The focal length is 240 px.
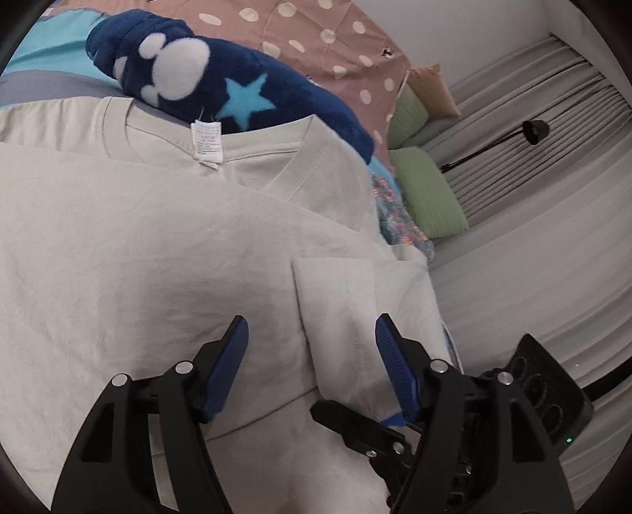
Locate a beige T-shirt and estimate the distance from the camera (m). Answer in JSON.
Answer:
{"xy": [158, 257], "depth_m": 0.106}

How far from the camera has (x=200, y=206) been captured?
0.14 meters

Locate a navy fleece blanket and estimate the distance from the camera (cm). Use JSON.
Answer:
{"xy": [221, 87], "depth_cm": 16.2}

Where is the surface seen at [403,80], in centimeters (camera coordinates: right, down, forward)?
(45.5, -89.8, 93.5)

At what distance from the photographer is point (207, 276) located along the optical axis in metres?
0.12

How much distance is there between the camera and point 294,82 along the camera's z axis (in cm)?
18.3

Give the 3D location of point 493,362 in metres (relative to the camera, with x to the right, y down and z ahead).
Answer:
(0.944, 0.554, 0.925)

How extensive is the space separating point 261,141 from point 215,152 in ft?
0.12

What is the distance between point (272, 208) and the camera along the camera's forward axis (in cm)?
17.9

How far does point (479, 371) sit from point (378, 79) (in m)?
1.54

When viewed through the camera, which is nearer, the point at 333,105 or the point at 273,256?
the point at 273,256

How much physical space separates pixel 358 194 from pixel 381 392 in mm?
180

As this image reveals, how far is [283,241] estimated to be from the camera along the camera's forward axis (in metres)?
0.17

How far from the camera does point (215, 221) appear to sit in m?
0.14

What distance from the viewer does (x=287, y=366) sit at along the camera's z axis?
135 mm

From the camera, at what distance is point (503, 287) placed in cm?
94.5

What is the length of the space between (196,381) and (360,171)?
8.53 inches

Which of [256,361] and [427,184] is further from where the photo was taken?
[427,184]

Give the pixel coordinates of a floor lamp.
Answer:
[533, 133]

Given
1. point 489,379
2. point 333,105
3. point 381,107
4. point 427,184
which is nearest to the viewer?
point 489,379

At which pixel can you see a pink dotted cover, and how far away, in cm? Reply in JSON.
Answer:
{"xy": [316, 48], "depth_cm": 63.5}
